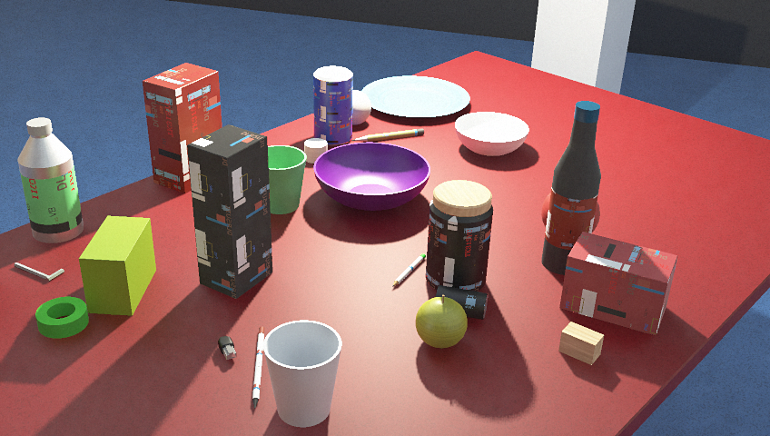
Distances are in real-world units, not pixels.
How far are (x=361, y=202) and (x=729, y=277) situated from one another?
511mm

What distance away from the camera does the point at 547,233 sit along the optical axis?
117.0cm

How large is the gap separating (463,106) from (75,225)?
0.73 m

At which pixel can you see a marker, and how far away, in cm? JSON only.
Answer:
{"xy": [390, 135], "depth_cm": 152.3}

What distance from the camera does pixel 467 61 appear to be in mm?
1885

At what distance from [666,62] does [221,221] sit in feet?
10.55

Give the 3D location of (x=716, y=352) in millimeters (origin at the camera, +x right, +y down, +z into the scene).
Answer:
(788, 320, 2090)

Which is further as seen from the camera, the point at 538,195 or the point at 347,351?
the point at 538,195

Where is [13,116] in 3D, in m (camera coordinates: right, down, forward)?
(-1.330, -0.362, 3.150)

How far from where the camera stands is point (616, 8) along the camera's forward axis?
246.5 centimetres

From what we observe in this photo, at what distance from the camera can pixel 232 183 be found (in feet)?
3.38

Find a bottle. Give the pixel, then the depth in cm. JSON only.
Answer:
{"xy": [49, 185], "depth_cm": 116.4}

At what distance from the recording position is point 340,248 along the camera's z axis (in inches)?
47.87

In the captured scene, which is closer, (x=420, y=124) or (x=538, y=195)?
(x=538, y=195)

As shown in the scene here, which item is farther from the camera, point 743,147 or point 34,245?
point 743,147

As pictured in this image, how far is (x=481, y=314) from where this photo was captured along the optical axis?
106.6 cm

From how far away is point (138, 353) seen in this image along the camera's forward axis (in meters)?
1.01

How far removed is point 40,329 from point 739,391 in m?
1.54

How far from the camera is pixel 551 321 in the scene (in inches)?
42.69
